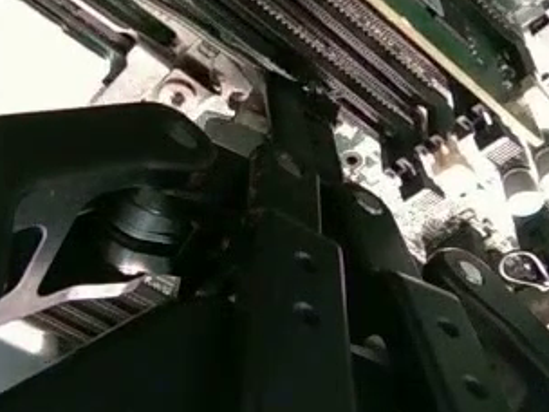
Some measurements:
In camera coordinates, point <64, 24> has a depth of 0.14 m.
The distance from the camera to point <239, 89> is 0.16 m.
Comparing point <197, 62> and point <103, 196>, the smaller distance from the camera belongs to point <103, 196>.
